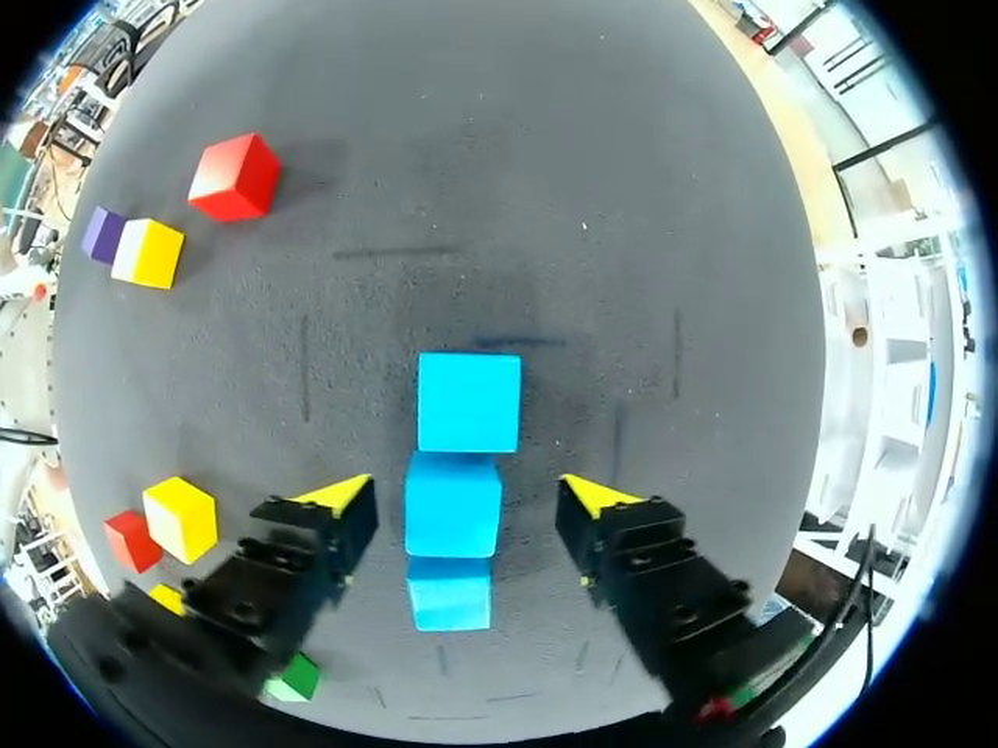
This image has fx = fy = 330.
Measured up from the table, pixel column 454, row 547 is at 3cm.
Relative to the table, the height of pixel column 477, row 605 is 3cm.
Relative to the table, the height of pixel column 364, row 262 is 0cm.
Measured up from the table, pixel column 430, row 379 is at 3cm.
